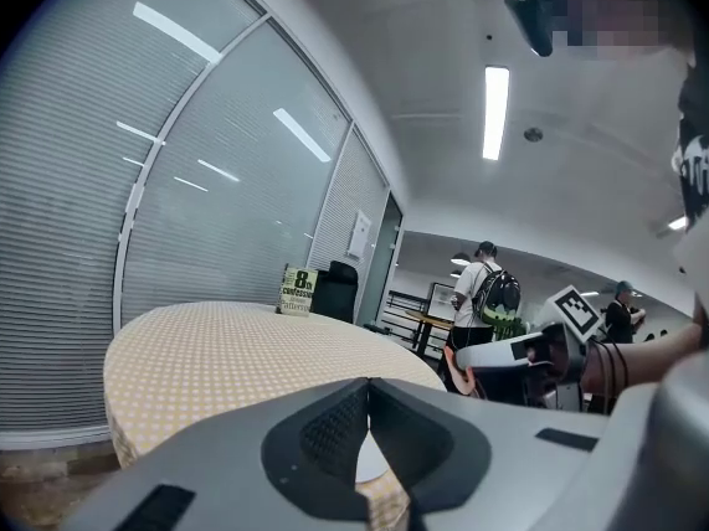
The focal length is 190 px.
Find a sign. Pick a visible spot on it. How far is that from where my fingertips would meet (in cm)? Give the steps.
Where the fingertips would meet: at (372, 373), depth ≈ 11.0 cm
Sign: at (297, 290), depth ≈ 89.7 cm
Ahead = object depth − fingertip depth = 89.7 − 11.0 = 78.7 cm
Right of the fingertips ≈ -31.6 cm
Down from the fingertips ≈ -3.6 cm
Straight-line distance = √(ahead² + right² + down²) = √(78.7² + (-31.6)² + (-3.6)²) = 84.9 cm
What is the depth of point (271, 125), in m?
0.789
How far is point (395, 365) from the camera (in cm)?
60.7
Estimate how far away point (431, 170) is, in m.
2.947
